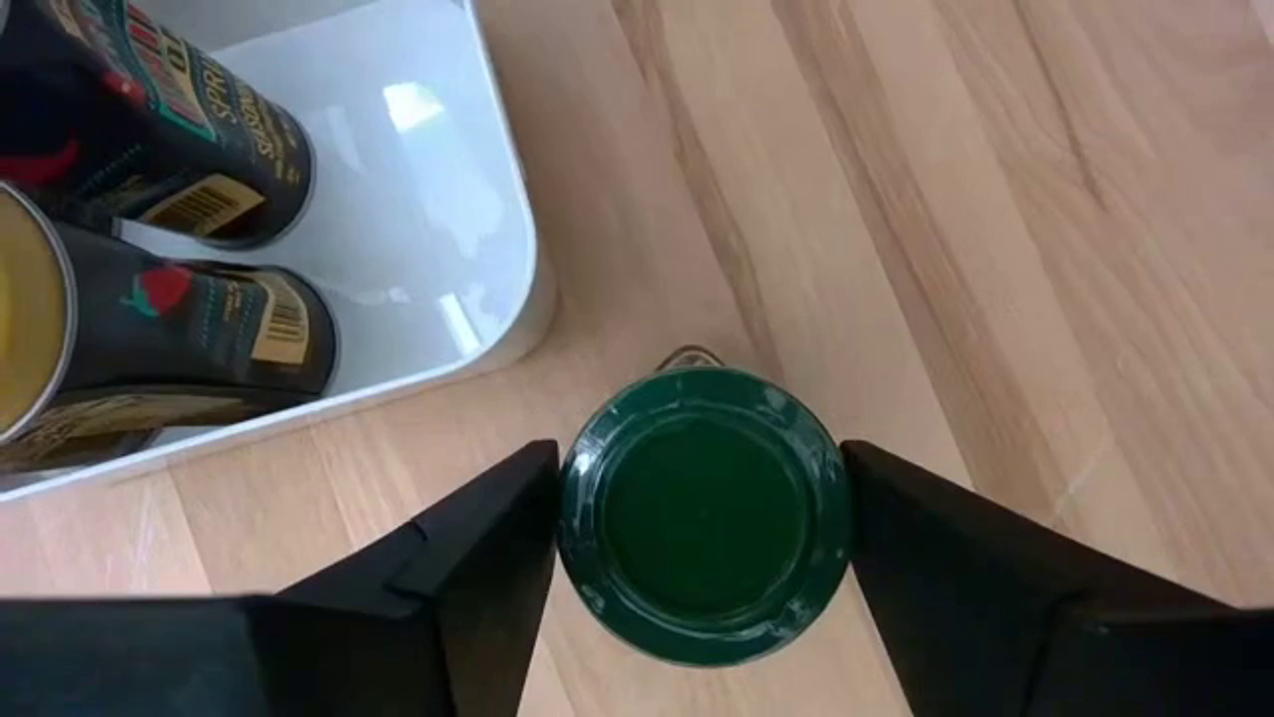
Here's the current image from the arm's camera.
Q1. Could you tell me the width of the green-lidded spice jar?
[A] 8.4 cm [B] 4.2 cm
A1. B

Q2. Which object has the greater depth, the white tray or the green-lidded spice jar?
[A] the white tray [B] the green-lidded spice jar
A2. A

